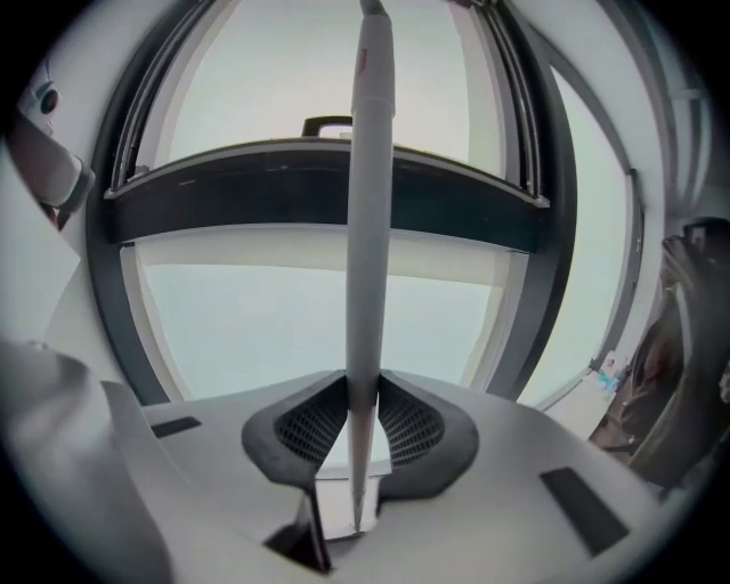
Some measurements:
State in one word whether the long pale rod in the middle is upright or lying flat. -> Upright
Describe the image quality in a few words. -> Slightly soft, with strong fisheye distortion
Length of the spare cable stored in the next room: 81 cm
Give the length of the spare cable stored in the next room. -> The spare cable is 81 cm long.
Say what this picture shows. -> A fisheye view shows a pale, upright rod-like object in front of a dark-framed window, with a light grey device with black mesh-like parts at the bottom.
Please tell me the depth of the handle at column 367, row 228 as seen from the camera. Report lengths in meters. -> 0.076 m
the depth at the spot at pixel column 485, row 201, in meters? -> 0.210 m
